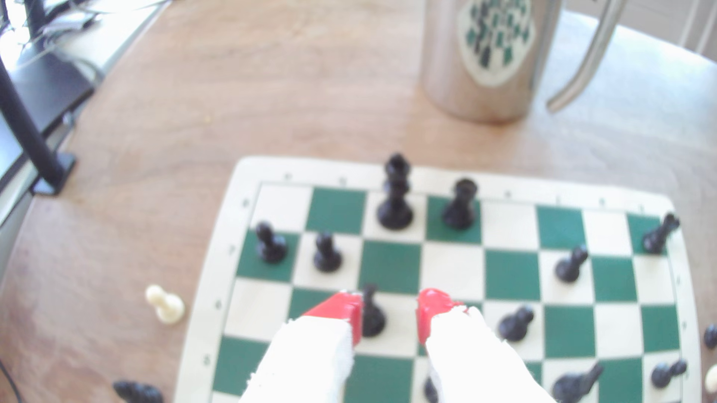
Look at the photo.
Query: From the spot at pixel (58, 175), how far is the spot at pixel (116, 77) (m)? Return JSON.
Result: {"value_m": 0.138}
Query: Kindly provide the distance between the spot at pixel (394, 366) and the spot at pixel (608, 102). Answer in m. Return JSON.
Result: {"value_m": 0.303}
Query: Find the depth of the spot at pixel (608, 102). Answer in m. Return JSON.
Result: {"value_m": 0.365}
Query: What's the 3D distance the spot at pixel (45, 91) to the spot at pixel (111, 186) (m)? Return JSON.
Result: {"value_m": 0.216}
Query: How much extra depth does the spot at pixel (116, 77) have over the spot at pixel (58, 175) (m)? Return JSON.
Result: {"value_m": 0.082}
